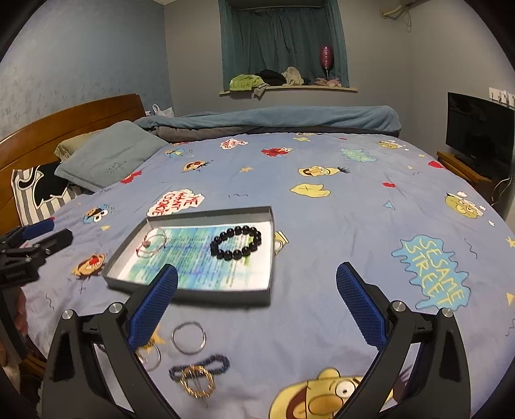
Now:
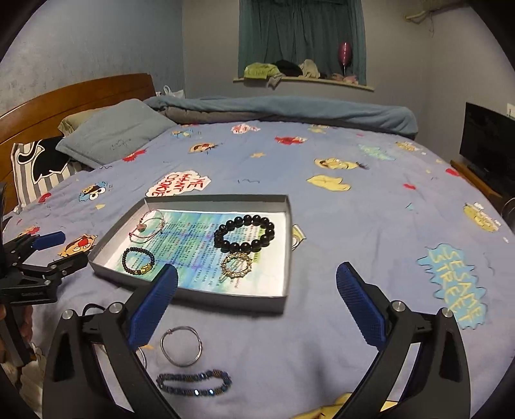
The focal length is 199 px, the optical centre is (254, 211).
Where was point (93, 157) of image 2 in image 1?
[92, 181]
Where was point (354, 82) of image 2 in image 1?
[337, 85]
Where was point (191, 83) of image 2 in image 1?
[179, 101]
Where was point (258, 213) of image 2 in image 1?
[247, 223]
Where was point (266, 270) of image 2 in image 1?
[255, 270]
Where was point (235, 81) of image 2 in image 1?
[222, 95]
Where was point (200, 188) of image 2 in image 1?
[195, 205]
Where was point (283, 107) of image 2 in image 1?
[268, 119]
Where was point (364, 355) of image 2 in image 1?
[341, 335]
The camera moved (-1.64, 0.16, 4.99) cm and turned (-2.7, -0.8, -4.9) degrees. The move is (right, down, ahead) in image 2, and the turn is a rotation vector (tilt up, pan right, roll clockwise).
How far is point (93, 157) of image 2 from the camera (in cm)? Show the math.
Match in image 1: (92, 181)
Lens distortion: too large to triangulate
Depth ≈ 62.5 cm
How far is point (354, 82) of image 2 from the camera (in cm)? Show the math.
Match in image 1: (337, 85)
Lens distortion: too large to triangulate
Depth ≈ 170.2 cm
